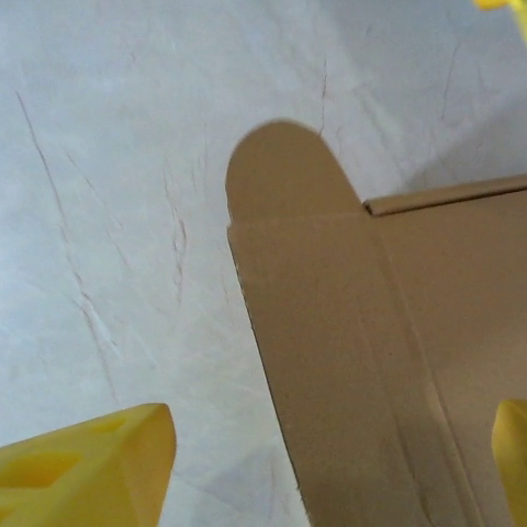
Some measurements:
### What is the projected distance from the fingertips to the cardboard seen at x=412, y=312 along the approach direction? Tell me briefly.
4.3 centimetres more.

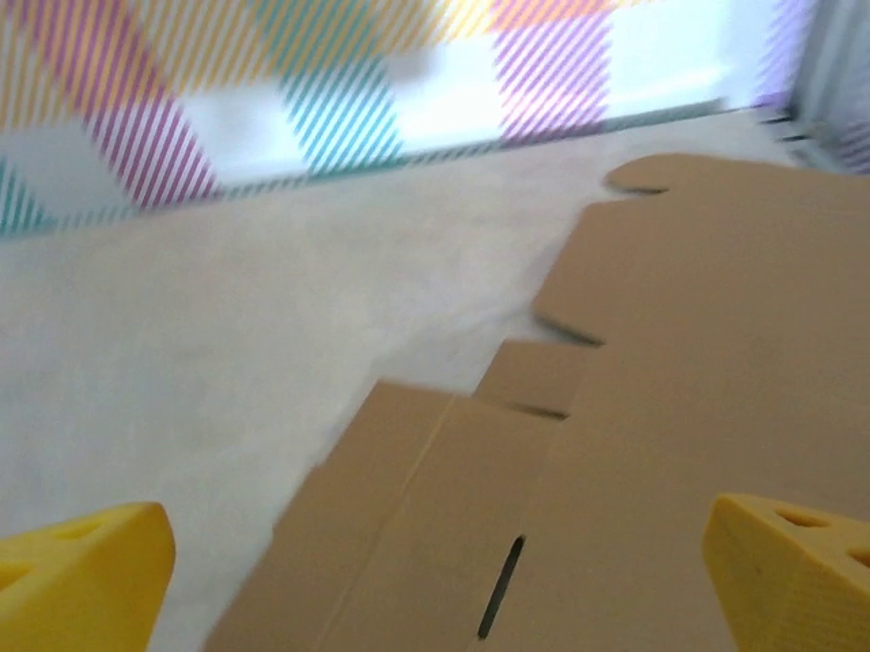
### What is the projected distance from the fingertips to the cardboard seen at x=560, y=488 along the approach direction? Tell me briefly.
9.9 centimetres more.

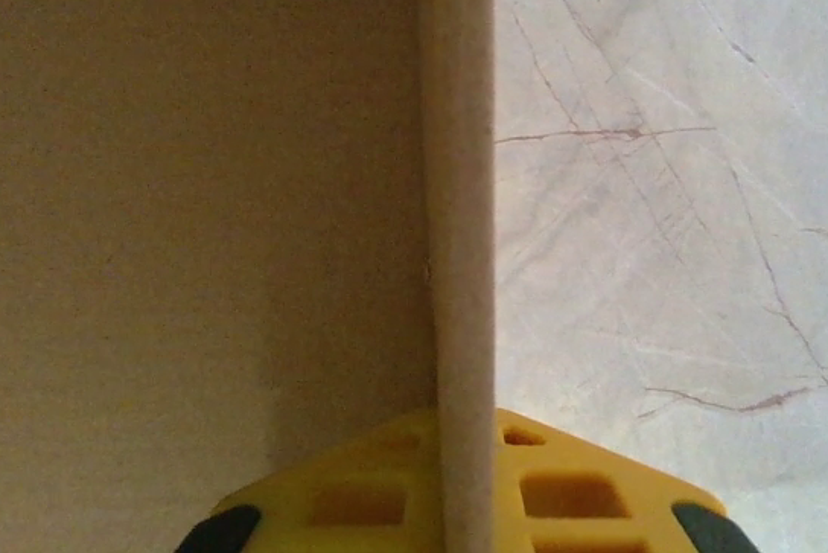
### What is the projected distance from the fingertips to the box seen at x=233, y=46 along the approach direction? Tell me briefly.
2.6 centimetres more.

